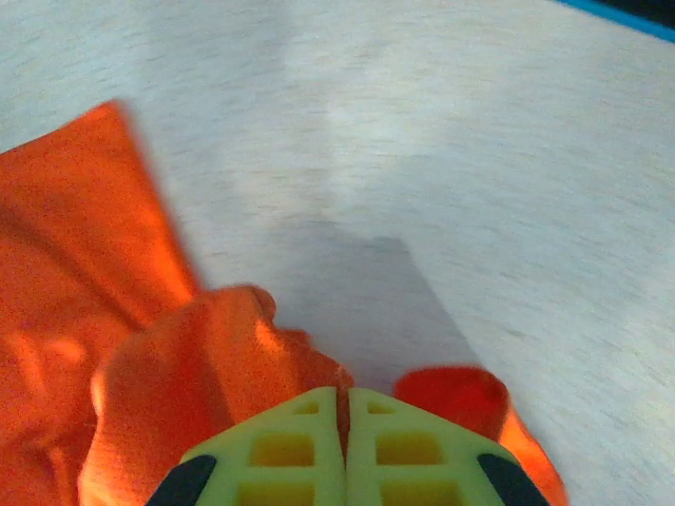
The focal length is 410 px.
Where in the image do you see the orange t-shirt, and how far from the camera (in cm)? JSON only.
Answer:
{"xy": [157, 369], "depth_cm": 13.4}

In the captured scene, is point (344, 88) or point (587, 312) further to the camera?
point (344, 88)

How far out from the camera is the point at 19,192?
0.270 meters

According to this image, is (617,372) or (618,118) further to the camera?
(618,118)

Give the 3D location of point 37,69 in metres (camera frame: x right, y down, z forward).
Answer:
(-0.218, -0.136, 0.295)

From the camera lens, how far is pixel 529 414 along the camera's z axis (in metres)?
0.263

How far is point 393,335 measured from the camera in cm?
26.9

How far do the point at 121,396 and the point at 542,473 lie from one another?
245 millimetres

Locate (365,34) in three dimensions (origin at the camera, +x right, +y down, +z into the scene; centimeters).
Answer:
(2.1, -17.6, 32.3)

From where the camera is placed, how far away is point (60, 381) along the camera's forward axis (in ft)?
0.769

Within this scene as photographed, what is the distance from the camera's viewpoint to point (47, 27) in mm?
304

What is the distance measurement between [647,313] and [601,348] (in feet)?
0.146

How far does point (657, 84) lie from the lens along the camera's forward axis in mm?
333

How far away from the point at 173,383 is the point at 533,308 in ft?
0.778

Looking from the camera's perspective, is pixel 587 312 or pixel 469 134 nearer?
pixel 587 312

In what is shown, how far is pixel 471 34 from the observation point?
1.088 ft

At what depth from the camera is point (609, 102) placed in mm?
326

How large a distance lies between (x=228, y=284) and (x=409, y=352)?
126mm
